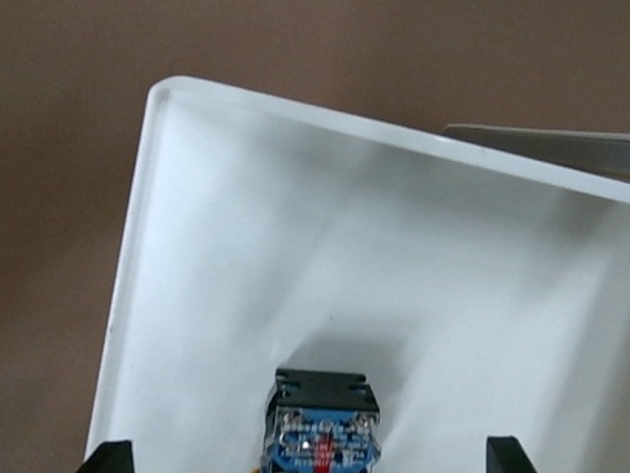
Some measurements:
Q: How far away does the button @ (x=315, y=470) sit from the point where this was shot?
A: around 0.197 metres
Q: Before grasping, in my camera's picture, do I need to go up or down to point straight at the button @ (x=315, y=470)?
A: down
